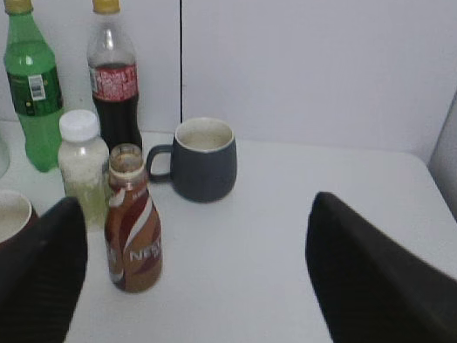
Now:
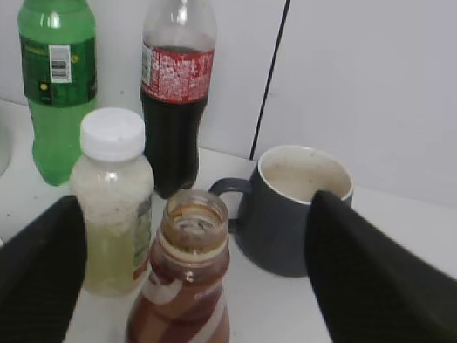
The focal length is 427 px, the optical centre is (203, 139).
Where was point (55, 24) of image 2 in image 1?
[29, 62]
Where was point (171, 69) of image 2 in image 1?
[109, 80]
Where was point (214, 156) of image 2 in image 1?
[154, 135]
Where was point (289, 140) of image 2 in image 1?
[206, 114]
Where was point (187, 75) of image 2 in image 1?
[120, 82]
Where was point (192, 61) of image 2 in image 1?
[121, 73]
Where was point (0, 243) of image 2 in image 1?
[23, 198]
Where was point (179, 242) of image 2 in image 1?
[119, 169]
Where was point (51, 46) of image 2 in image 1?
[29, 77]
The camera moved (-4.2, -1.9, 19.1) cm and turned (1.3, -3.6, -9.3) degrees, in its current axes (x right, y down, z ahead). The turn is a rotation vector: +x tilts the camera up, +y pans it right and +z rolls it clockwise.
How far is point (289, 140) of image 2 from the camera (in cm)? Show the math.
In image 1: (206, 114)
Lens distortion: small
Without the rotation = (206, 114) rotated by (-1.3, 3.6, 9.3) degrees = (236, 127)
Shift in x = 236 - 289 = -53 px
Pixels from centre = 236 - 203 = 33 px
Depth = (focal length * move right - pixels from centre * move ahead) / shift = (427 * (-4.2) - 33 * 19.1) / (-53) = (-1793.4 - 630.3) / (-53) = -2423.7 / (-53) = 45.7 cm
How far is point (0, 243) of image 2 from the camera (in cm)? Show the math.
In image 1: (23, 198)
Lens distortion: small
Without the rotation = (23, 198) rotated by (-1.3, 3.6, 9.3) degrees = (46, 179)
Shift in y = 179 - 243 = -64 px
Pixels from centre = 179 - 139 = 40 px
Depth = (focal length * move down - pixels from centre * move ahead) / shift = (427 * (-1.9) - 40 * 19.1) / (-64) = (-811.3 - 764) / (-64) = -1575.3 / (-64) = 24.6 cm
